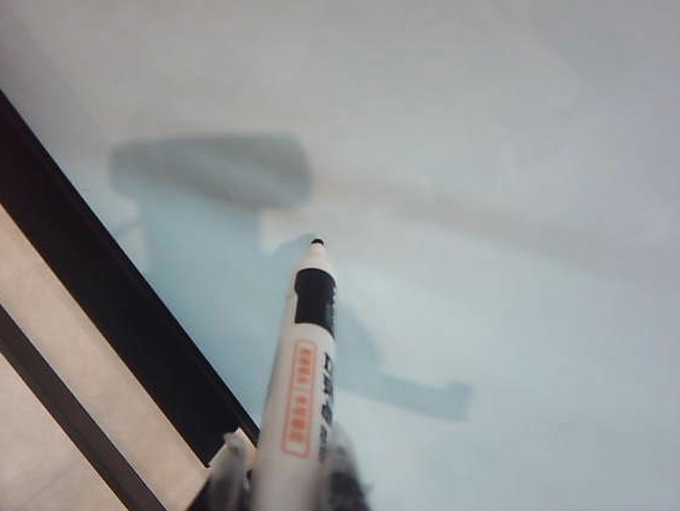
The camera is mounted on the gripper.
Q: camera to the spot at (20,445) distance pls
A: About 80.9cm.
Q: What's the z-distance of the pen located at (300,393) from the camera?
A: Around 11.8cm.
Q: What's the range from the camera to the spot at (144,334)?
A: 30.4cm or so.
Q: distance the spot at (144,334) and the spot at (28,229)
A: I get 8.3cm.
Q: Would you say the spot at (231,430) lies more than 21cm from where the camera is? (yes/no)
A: Yes.
